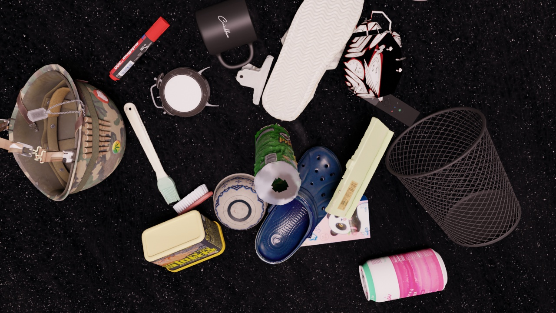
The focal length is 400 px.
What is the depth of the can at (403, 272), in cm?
84.8
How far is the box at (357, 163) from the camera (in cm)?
74.1
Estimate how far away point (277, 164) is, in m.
0.655
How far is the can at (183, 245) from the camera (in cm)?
78.9
